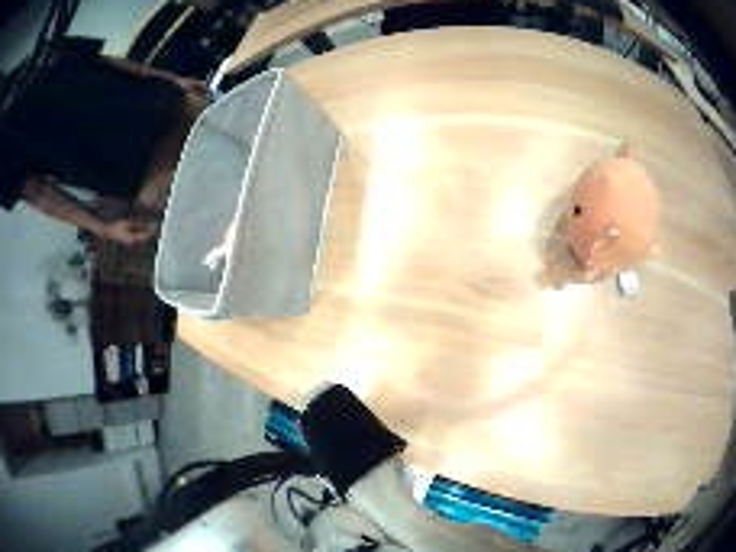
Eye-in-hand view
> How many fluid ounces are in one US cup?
8 fluid ounces
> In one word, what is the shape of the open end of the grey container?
Rectangular
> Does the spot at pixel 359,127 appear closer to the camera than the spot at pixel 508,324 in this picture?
Nope
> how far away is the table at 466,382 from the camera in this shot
Around 10.5 inches
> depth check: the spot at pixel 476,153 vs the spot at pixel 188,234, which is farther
The spot at pixel 188,234
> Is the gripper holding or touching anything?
No, the gripper doesn't appear to be holding or touching anything.
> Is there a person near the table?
Yes, on the left side.
